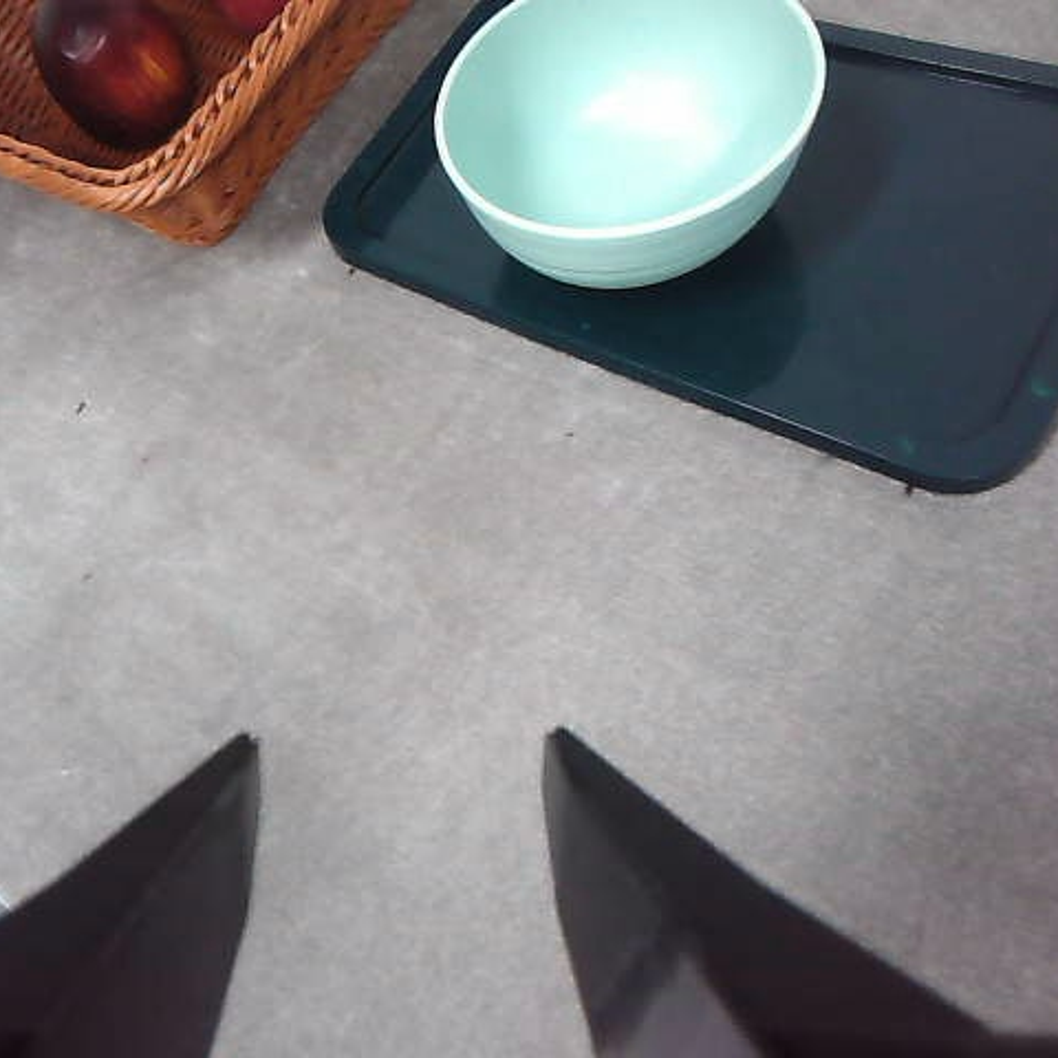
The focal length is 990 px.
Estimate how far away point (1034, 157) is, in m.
0.328
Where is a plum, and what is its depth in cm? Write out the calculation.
Position in the image: (115, 62)
Endpoints: (42, 76), (195, 76)
Size in the image = 195 - 42 = 153 px
Actual size: about 6.2 cm
Distance from the camera = focal length * actual size / size in the image = 990 * 6.2 / 153 = 40.1 cm
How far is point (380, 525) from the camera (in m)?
0.340
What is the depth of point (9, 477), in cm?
39.6
